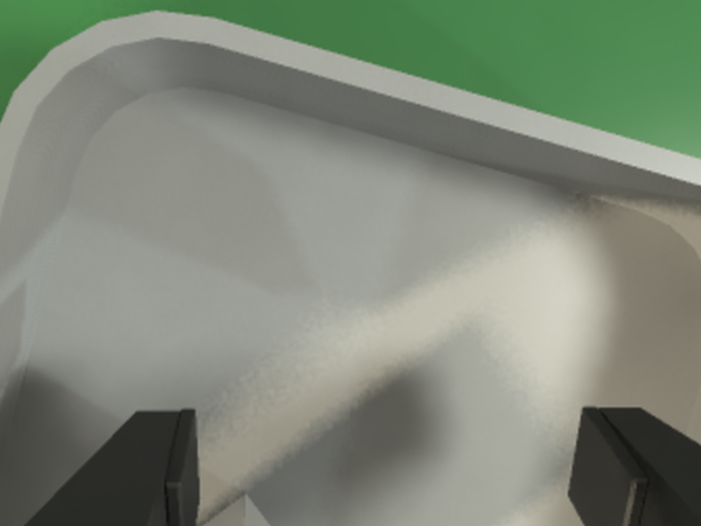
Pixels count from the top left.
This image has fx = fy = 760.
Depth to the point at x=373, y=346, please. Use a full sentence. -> The point at x=373, y=346 lies at roughly 15.7 cm from the camera.
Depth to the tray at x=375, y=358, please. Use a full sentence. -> The tray at x=375, y=358 lies at roughly 15.7 cm from the camera.
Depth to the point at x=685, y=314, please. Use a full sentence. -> The point at x=685, y=314 lies at roughly 16.5 cm from the camera.
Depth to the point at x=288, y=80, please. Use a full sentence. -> The point at x=288, y=80 lies at roughly 12.5 cm from the camera.
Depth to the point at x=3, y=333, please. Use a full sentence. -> The point at x=3, y=333 lies at roughly 12.8 cm from the camera.
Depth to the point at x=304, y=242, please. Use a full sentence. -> The point at x=304, y=242 lies at roughly 15.5 cm from the camera.
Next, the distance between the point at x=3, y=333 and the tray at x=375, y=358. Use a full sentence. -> The actual distance between the point at x=3, y=333 and the tray at x=375, y=358 is close to 7.2 cm.
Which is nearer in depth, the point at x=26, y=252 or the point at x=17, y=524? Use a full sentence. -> Between the point at x=17, y=524 and the point at x=26, y=252, the nearer to the camera turns out to be the point at x=26, y=252.
